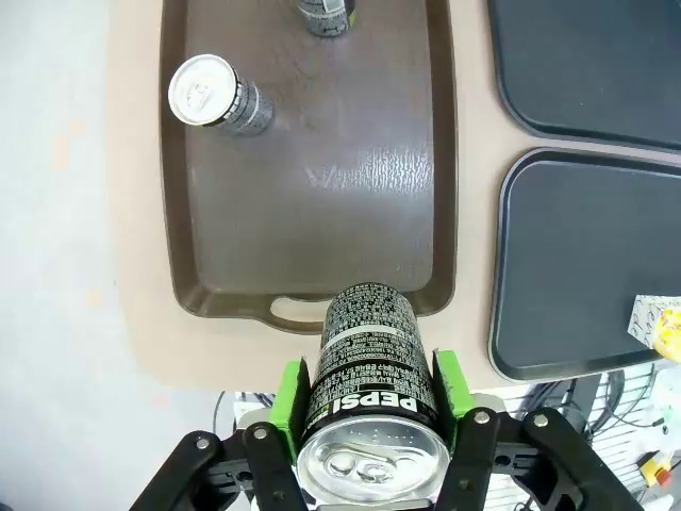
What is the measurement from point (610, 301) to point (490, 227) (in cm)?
19.5

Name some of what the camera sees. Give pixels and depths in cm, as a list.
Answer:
- brown tray (320, 192): 37.1 cm
- can (367, 373): 11.6 cm

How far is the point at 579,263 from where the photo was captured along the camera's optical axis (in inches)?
14.90

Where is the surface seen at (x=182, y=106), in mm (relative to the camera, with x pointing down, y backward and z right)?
(-109, -244, -112)

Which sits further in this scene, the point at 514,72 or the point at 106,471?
the point at 106,471

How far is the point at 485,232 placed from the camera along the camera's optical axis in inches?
14.83

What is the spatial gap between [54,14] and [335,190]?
45.1cm

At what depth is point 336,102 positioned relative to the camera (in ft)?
1.143

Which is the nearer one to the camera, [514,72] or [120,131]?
[514,72]

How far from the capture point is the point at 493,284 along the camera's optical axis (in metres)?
0.391

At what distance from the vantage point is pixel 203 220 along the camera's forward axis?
0.385 m

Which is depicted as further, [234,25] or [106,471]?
[106,471]

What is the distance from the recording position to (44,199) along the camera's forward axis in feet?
1.280

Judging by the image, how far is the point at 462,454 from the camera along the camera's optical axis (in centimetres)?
8.2

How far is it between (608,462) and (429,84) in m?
0.877

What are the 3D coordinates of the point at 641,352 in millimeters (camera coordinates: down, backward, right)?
(126, -403, 412)

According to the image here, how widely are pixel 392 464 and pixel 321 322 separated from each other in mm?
280

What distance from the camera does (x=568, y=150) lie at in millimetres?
348
